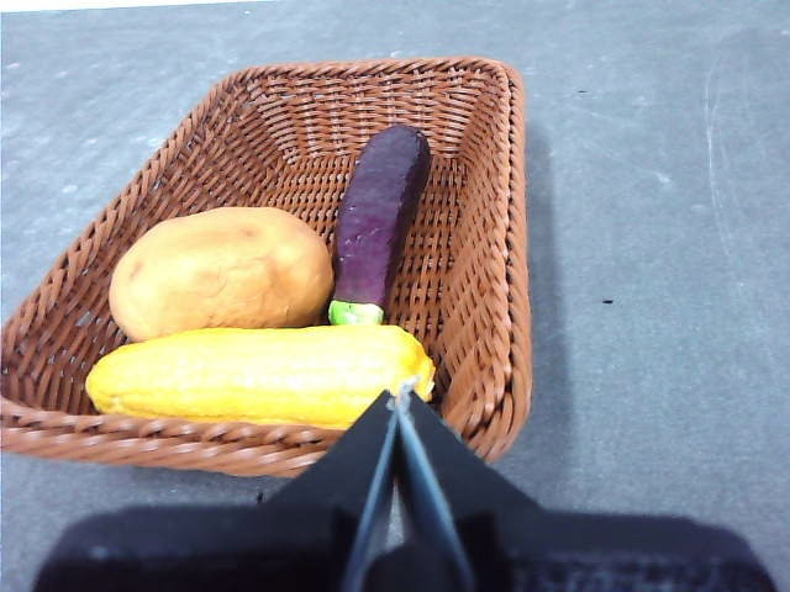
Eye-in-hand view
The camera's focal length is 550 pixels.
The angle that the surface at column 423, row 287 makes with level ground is 0°.
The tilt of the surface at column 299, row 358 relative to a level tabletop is 4°.
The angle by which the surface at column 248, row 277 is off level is 58°.
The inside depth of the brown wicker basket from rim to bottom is 6.1 cm.
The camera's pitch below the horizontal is 44°.
